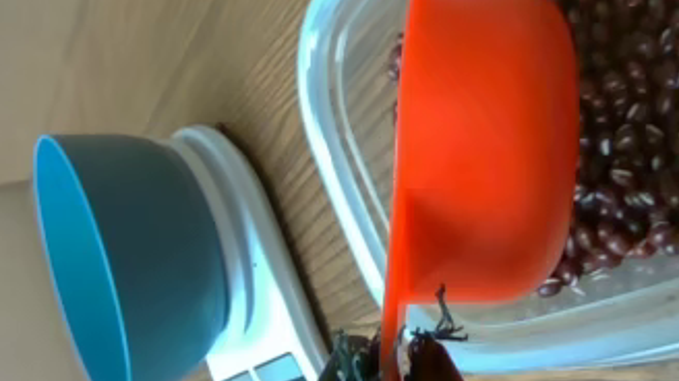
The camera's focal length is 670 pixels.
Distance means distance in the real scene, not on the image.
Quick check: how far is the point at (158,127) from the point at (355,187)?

15.3 in

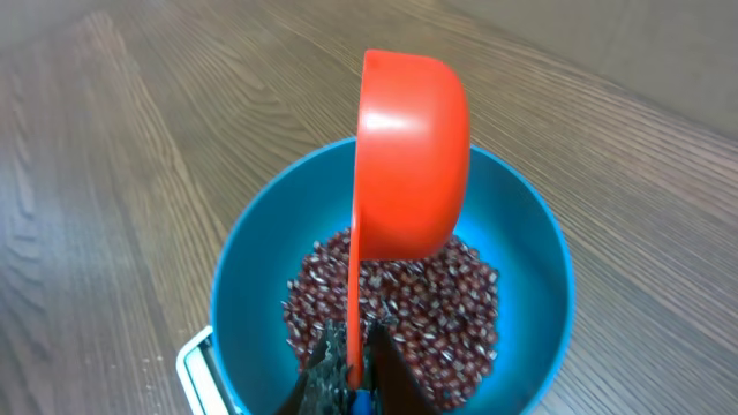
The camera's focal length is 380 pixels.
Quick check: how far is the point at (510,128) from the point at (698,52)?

5.6 in

